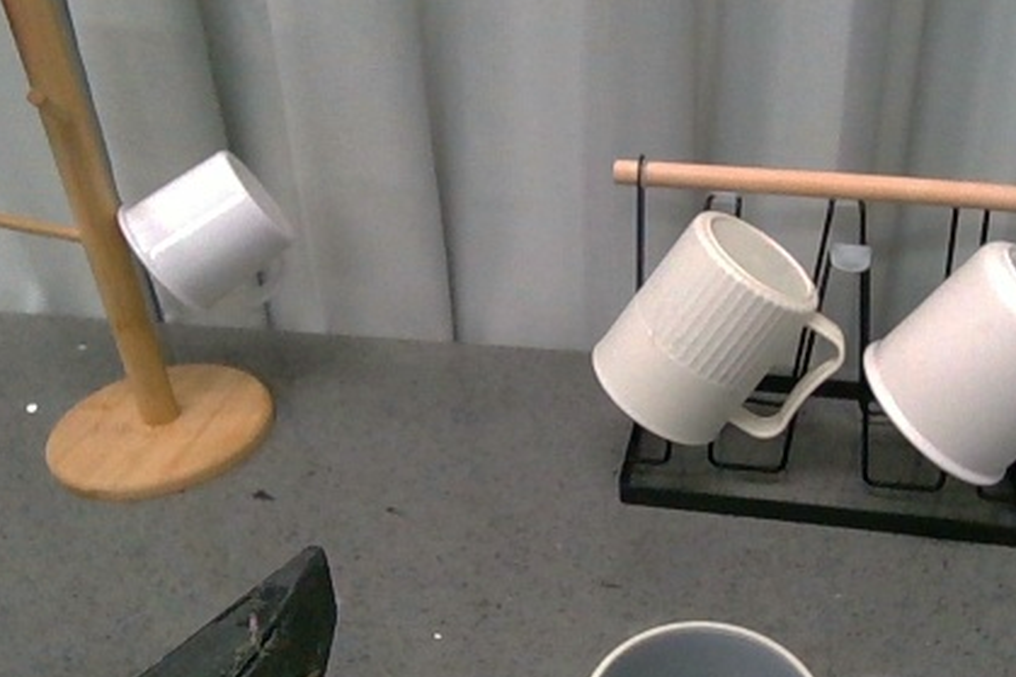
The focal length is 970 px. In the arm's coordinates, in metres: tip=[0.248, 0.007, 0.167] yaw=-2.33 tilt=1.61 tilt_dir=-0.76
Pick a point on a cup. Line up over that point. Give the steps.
Cup: pixel (718, 309)
Going straight down, the gripper lands: below the image
Error right in the image: about 0.030 m
Error up in the image: about 0.342 m
Image right, in the arm's axes = (cos(yaw), sin(yaw)) = (cos(-2.33), sin(-2.33)) = (-0.688, -0.725)
Image up, in the arm's axes = (-sin(yaw), cos(yaw)) = (0.725, -0.688)
Move = error right * image right + error up * image up = 0.030 * (-0.688, -0.725) + 0.342 * (0.725, -0.688) = (0.227, -0.257) m
New position = tip + move = (0.248, 0.007) + (0.227, -0.257) = (0.475, -0.250) m
Length of the move = sqrt(0.227^2 + (-0.257)^2) = 0.343 m
Lined up to begin with (within 0.02 m)? 0.343 >= 0.02, so no
